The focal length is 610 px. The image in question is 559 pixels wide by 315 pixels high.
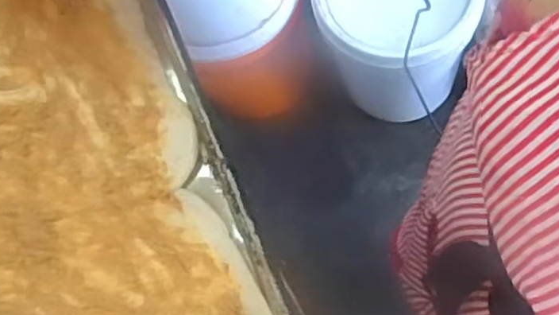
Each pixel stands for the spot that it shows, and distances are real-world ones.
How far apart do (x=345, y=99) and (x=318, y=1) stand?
38.5 cm

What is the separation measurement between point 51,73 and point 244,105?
1.035 metres

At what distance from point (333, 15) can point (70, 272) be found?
81.1 centimetres

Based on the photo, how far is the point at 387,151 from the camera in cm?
138.7

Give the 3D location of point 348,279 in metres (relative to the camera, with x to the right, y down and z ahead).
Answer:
(0.135, 0.231, 1.153)

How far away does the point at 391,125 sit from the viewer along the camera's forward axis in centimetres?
141.5

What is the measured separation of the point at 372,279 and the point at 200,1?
58.7 centimetres

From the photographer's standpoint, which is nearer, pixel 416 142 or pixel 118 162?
pixel 118 162

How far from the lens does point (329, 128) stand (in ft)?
4.670

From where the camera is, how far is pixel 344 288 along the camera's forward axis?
1.151 metres

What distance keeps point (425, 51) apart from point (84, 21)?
73.4 centimetres

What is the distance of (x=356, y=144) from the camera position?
4.598 feet

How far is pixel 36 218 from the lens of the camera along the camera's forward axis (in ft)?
1.201

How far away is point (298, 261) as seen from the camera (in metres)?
1.178

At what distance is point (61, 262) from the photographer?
0.357 meters

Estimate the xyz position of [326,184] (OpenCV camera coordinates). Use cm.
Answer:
(10.9, 6.1, 135.5)

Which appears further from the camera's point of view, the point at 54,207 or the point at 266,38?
the point at 266,38

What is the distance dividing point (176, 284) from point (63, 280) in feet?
0.198

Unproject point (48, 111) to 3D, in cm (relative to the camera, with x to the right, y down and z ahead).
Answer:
(-13.1, -2.7, 39.0)

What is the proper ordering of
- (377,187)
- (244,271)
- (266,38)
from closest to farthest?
(244,271), (266,38), (377,187)

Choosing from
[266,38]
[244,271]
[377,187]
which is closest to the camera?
[244,271]

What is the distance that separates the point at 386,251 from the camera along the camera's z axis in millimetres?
1185

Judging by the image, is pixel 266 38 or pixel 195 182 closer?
pixel 195 182
